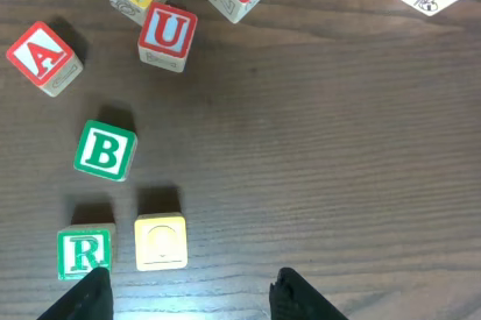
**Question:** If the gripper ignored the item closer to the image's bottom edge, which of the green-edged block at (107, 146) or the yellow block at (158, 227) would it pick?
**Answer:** the green-edged block

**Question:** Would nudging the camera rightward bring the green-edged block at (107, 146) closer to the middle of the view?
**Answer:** no

